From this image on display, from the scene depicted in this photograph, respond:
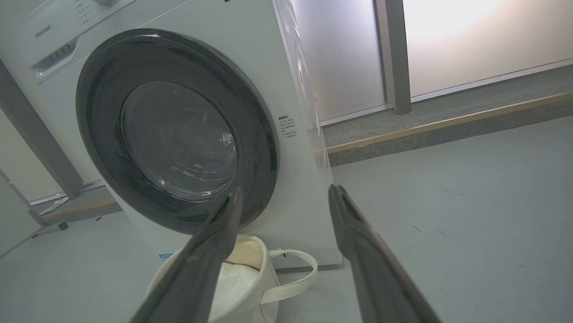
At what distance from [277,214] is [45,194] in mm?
2510

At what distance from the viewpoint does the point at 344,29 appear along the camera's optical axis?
3.985 feet

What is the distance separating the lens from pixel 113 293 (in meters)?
0.857

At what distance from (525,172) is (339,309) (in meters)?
0.840

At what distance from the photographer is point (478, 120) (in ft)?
3.414

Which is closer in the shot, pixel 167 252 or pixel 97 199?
pixel 167 252

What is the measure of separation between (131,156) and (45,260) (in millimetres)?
1468

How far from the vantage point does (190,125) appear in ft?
1.763

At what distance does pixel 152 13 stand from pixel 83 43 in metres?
0.180

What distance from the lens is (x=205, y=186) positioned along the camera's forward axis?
2.022 ft

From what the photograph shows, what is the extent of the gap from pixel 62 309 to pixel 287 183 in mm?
1121

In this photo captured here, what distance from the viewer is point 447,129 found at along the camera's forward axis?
3.562 feet

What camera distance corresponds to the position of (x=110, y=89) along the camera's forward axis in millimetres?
461

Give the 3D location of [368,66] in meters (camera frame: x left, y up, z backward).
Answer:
(-0.491, 0.551, -1.289)

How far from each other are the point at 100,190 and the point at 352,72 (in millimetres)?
2148

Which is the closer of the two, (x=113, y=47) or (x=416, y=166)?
(x=113, y=47)

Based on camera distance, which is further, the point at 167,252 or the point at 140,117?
the point at 167,252

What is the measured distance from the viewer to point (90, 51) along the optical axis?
44.9cm

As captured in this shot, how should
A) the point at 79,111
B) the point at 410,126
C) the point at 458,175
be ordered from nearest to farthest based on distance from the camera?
the point at 79,111
the point at 458,175
the point at 410,126

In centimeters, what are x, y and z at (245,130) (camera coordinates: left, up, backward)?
(8.1, 6.0, -45.7)

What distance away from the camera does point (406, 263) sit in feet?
1.985

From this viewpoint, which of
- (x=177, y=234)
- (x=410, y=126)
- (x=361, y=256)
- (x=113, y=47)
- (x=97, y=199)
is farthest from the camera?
(x=97, y=199)

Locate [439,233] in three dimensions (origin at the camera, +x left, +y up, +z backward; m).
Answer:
(-0.474, -0.225, -0.661)
